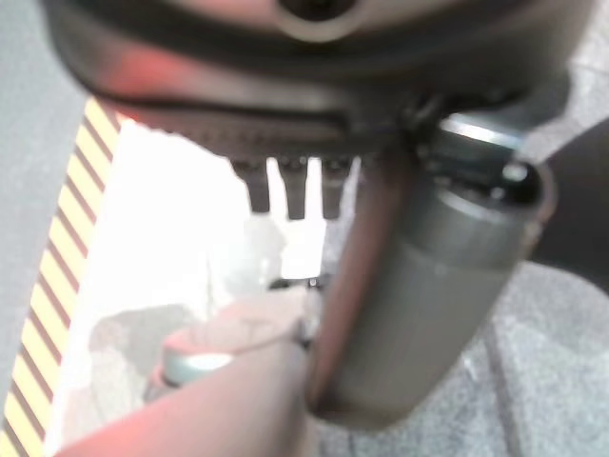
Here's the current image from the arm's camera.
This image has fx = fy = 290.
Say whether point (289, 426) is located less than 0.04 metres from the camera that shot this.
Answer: No
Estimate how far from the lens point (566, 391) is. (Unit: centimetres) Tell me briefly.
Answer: From the lens, point (566, 391) is about 50 centimetres away.
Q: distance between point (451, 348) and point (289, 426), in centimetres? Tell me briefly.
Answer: Point (451, 348) and point (289, 426) are 6 centimetres apart.
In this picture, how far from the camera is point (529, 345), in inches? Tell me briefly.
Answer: Relative to the camera, point (529, 345) sits at a depth of 20 inches.
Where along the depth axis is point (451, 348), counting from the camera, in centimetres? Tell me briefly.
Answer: The estimated depth of point (451, 348) from the camera is 7 centimetres.
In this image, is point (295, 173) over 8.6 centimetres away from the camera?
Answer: Yes
